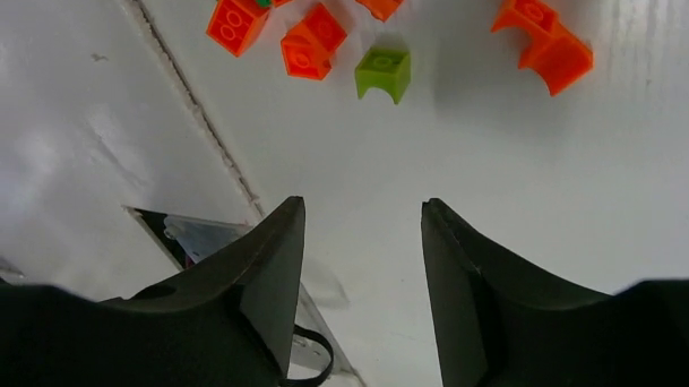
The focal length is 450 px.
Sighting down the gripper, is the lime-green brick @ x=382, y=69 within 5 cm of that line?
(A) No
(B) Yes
B
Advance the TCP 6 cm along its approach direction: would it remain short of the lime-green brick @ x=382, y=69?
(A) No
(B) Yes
A
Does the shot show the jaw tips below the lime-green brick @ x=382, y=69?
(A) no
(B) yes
B
